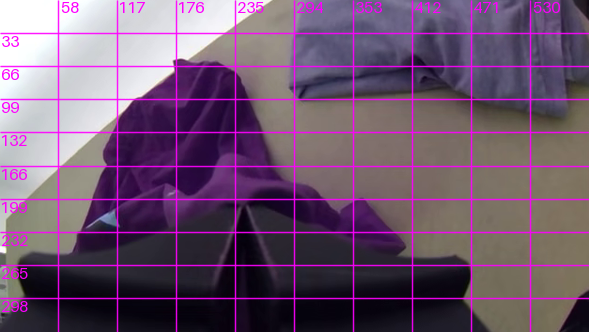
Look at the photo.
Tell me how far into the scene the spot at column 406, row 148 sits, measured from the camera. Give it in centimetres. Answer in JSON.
{"estimate_cm": 28.1}
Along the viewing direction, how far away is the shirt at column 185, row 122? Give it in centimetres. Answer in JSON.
{"estimate_cm": 36.4}
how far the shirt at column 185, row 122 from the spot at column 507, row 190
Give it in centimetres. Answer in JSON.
{"estimate_cm": 34.7}
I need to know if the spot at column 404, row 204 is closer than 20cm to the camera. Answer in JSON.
{"estimate": false}
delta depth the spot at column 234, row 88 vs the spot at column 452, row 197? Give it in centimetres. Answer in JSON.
{"estimate_cm": 10.0}
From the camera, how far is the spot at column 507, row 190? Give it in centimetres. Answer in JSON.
{"estimate_cm": 23.2}
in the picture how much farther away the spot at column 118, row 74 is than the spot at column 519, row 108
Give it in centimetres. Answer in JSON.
{"estimate_cm": 22.5}
